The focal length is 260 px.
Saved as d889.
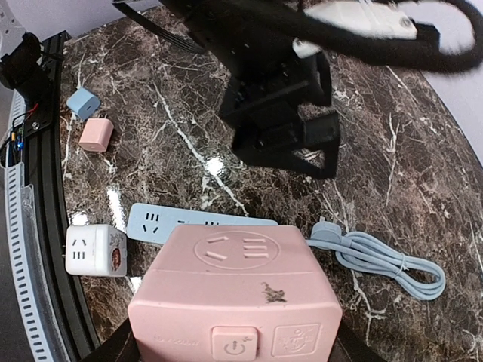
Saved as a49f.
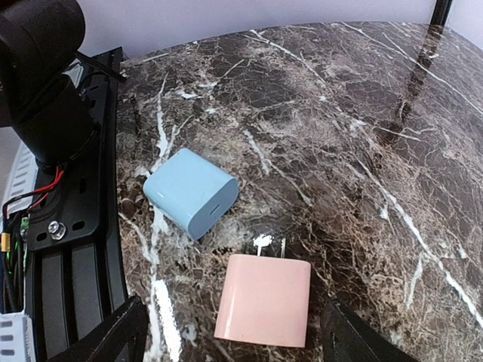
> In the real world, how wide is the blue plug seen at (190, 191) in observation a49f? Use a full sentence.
The real-world width of the blue plug seen at (190, 191) in observation a49f is close to 4.8 cm.
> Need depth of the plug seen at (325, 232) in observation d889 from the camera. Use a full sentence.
From where the picture was taken, the plug seen at (325, 232) in observation d889 is about 27.7 cm away.
